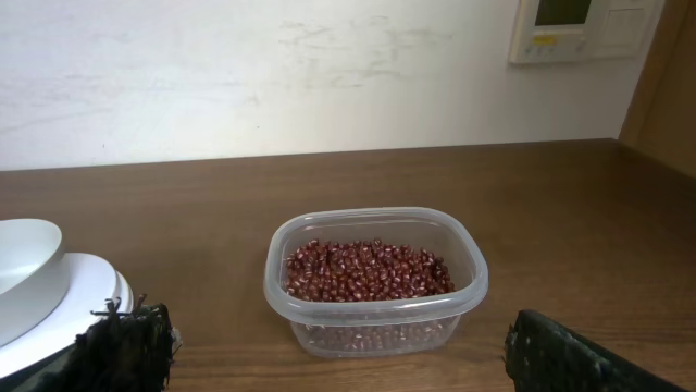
Operator: The point at (296, 352) — depth? Measure in cm. Return JSON.
Robot: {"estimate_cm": 28.0}
Operator: Okay, the point at (84, 362) versus the point at (524, 183): which one's closer to the camera? Return JSON.
Robot: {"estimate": "point at (84, 362)"}
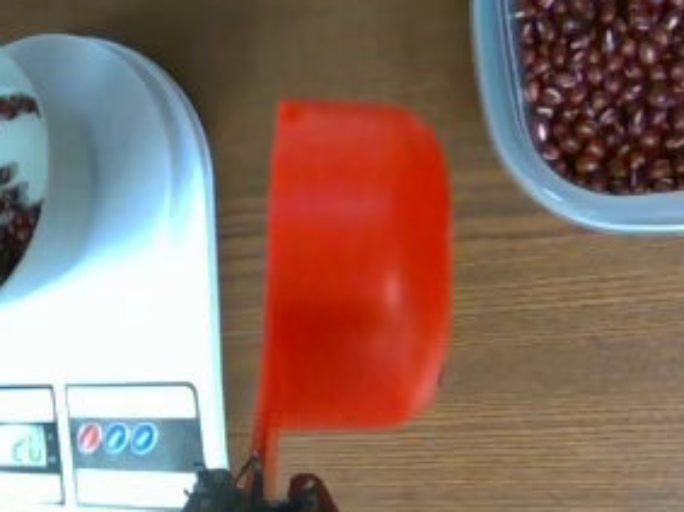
Operator: The point at (88, 257) — depth? Measure in cm. Return JSON.
Robot: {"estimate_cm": 32.8}
Operator: Okay, the point at (629, 68) versus the point at (489, 196): which one's closer to the camera? Return JSON.
Robot: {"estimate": "point at (629, 68)"}
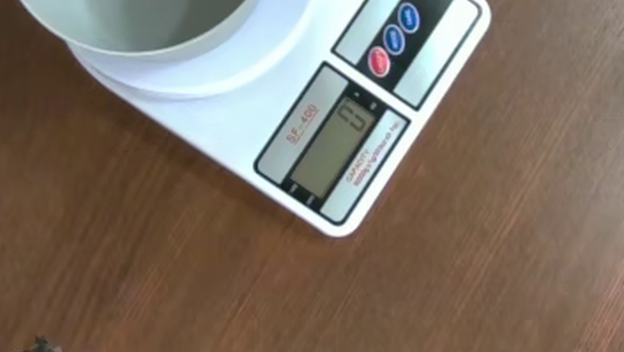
Operator: The point at (214, 333) — depth? Measure in cm. Return JSON.
Robot: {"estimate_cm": 30.6}
